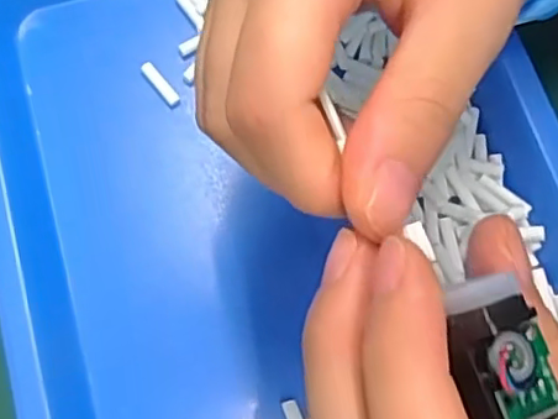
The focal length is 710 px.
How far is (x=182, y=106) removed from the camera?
0.30 meters

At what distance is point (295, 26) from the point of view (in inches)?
5.31

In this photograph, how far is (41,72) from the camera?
0.30 metres

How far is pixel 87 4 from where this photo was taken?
1.019 feet

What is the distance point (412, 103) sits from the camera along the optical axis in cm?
13.8

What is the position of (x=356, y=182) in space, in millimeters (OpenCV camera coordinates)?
(14, -6, 135)

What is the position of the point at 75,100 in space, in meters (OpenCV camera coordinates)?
(-0.090, -0.049, 0.303)

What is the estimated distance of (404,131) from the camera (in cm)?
13.7

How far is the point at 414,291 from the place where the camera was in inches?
4.75

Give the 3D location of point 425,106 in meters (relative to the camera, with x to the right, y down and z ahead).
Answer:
(0.028, -0.020, 0.138)

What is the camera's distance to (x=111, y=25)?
311 mm

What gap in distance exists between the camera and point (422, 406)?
0.11 metres
